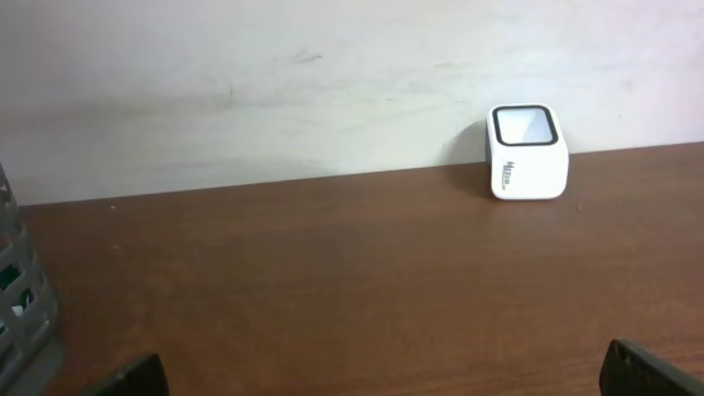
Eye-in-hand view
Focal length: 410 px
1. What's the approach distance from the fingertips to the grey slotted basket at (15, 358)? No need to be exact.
Roughly 14 centimetres.
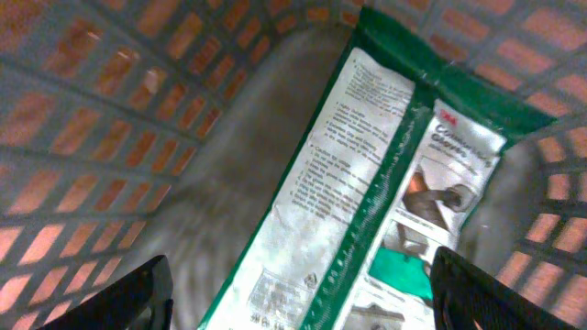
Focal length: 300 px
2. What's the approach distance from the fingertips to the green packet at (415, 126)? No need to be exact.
Roughly 12 centimetres.
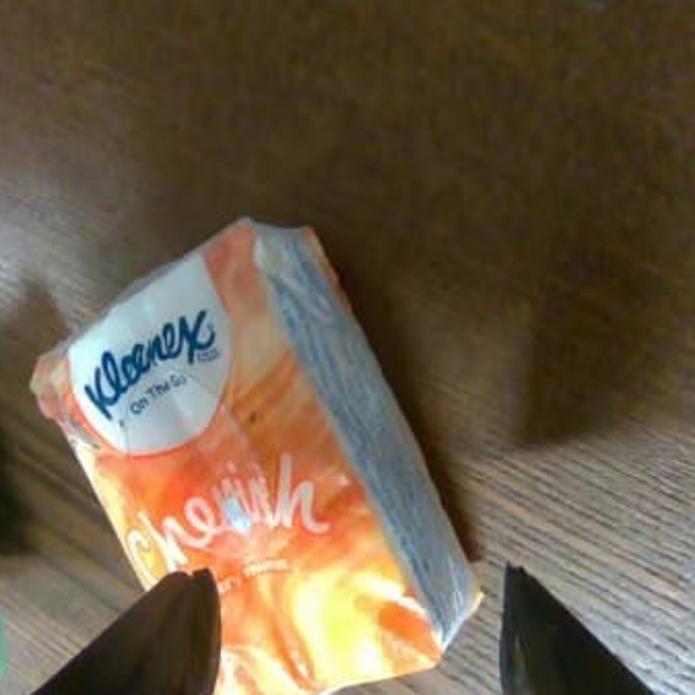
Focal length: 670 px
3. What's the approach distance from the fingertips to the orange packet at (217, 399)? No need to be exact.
Roughly 2 centimetres.
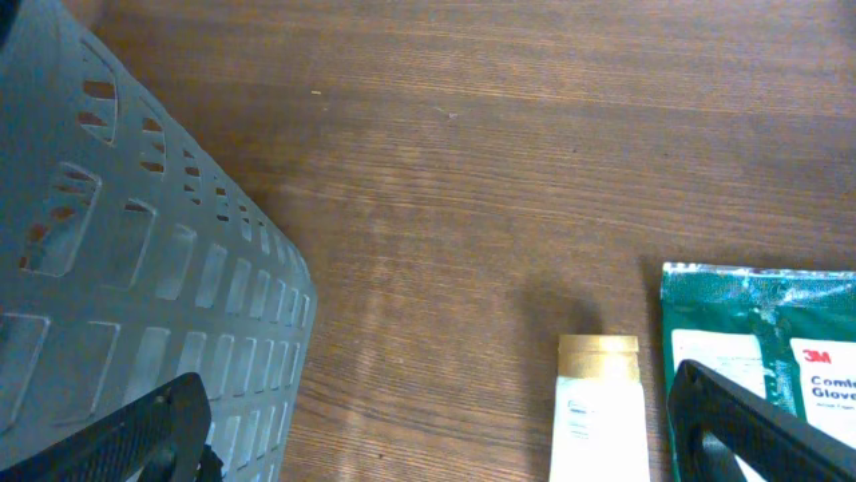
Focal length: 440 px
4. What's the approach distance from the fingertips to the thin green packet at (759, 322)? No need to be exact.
Roughly 16 centimetres.
